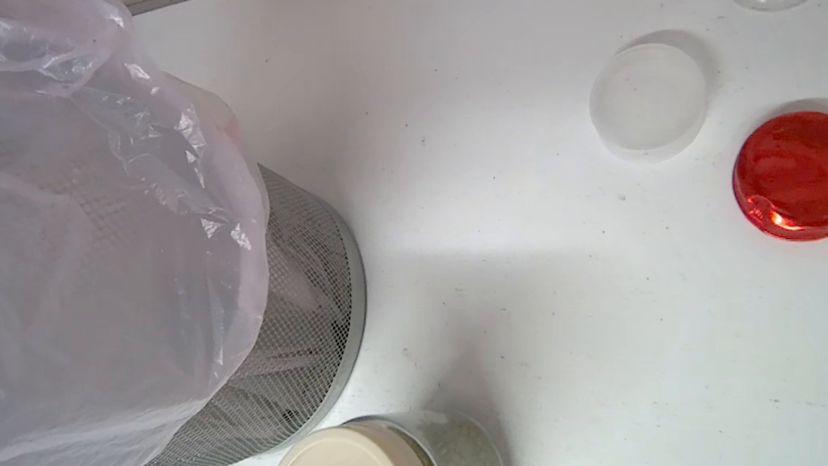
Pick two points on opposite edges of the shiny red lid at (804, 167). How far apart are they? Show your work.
Physical size ≈ 6.4 cm
Endpoints: (804, 112), (804, 241)
Size in pixels = 241 - 112 = 129 px
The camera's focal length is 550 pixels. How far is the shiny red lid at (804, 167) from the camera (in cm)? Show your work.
Distance = focal length × physical size / size in pixels = 550 × 6.4 / 129 = 27.3 cm
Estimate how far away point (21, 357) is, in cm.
16.2
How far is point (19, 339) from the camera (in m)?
0.162
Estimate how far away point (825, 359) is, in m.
0.270
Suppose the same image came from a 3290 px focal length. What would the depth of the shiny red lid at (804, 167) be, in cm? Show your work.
Distance = focal length × physical size / size in pixels = 3290 × 6.4 / 129 = 163.2 cm
